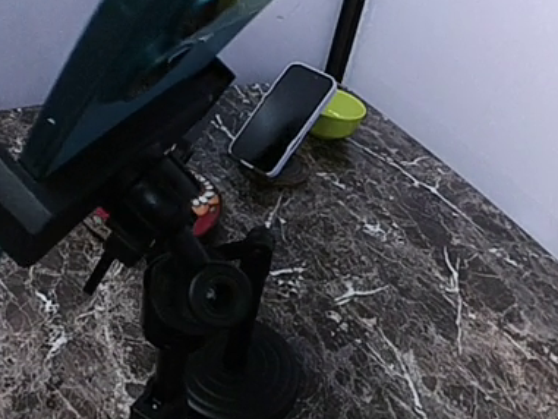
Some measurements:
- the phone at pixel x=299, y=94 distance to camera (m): 0.609
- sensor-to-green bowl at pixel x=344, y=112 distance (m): 0.772
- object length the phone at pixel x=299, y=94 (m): 0.149
